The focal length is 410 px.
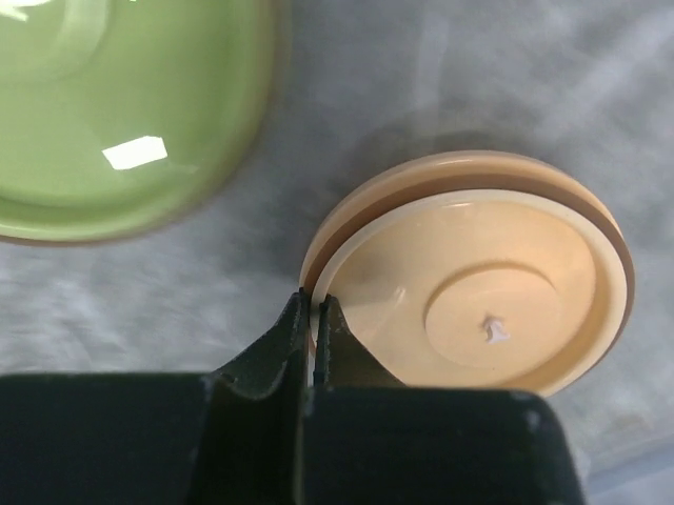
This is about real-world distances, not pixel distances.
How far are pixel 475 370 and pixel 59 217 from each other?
15.2 cm

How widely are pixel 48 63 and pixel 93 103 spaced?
1.1 cm

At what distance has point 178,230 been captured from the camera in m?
0.137

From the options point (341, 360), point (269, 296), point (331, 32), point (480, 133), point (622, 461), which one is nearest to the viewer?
point (341, 360)

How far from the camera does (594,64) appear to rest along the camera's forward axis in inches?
5.30

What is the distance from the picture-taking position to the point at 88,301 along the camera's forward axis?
145 mm

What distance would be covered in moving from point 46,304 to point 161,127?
0.269ft

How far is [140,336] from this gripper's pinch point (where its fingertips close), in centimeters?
7.2

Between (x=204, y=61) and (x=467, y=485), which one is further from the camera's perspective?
(x=204, y=61)

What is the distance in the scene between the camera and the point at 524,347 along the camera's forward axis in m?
0.152

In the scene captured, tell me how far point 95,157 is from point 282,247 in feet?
0.213

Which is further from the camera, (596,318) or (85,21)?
(596,318)

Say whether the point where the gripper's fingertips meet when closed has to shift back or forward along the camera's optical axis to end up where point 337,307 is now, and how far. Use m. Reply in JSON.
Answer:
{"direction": "back", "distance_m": 0.020}

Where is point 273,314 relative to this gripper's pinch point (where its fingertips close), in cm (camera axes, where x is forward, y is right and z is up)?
(1.8, -1.9, -0.6)

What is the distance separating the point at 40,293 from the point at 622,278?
193 mm

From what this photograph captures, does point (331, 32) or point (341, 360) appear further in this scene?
point (331, 32)

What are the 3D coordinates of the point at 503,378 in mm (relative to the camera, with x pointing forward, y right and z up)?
(163, 67, -49)

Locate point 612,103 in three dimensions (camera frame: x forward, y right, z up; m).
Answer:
(0.145, 0.098, 0.054)

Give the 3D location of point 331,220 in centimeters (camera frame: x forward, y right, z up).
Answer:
(13.0, -0.1, 1.1)

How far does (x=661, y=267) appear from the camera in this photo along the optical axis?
20.7 cm

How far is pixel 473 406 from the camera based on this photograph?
0.032 meters

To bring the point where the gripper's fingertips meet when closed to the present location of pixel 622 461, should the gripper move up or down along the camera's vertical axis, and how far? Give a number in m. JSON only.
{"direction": "down", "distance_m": 0.161}

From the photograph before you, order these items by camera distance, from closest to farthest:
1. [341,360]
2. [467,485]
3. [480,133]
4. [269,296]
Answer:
[467,485] → [341,360] → [480,133] → [269,296]

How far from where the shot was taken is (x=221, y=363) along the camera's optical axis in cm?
17.7

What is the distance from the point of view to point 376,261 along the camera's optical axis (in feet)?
0.439

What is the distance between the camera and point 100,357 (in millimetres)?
161

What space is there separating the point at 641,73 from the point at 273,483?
17.0 cm
